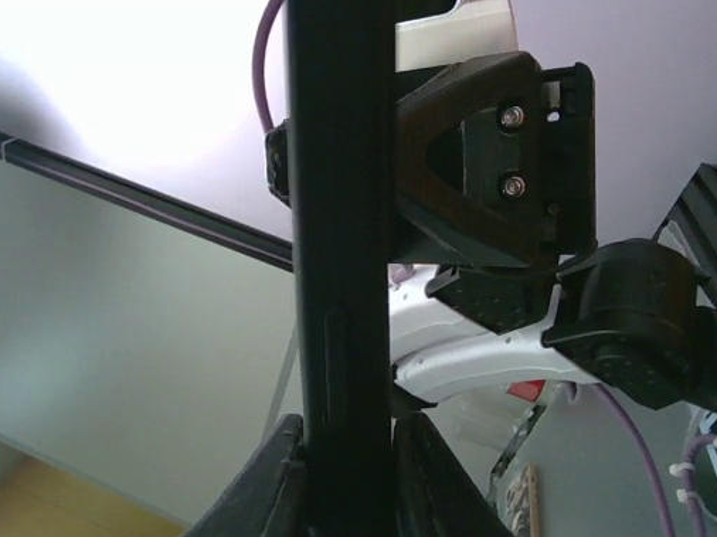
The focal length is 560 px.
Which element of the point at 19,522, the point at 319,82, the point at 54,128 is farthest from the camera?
the point at 19,522

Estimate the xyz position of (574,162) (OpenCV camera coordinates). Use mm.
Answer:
(74, -36, 189)

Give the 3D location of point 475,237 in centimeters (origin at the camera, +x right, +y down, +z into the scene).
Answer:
(3.2, -0.9, 15.3)

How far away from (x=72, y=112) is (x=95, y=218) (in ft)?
0.72

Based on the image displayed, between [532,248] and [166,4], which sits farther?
[166,4]

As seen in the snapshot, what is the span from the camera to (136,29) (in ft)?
2.20

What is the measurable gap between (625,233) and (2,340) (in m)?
1.25

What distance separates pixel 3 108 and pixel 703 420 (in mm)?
936

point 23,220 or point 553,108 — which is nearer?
point 553,108

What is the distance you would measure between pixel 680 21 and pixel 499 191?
493 mm

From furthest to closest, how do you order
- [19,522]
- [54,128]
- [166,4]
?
[19,522] > [54,128] > [166,4]

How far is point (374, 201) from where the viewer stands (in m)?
0.07

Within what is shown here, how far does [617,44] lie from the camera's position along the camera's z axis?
0.55 metres

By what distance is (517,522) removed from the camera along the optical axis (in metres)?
0.69

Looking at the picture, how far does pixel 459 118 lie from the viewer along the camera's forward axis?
0.14 meters

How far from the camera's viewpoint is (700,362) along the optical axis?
334 mm

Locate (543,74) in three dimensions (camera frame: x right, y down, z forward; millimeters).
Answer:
(63, -67, 188)

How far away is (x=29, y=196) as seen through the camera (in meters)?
0.95

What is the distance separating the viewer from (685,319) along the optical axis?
318 millimetres

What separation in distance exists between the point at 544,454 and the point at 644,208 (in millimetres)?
332

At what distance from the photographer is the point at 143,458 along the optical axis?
50.25 inches

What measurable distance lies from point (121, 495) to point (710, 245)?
1.41 meters

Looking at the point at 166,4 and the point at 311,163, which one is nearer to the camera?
the point at 311,163
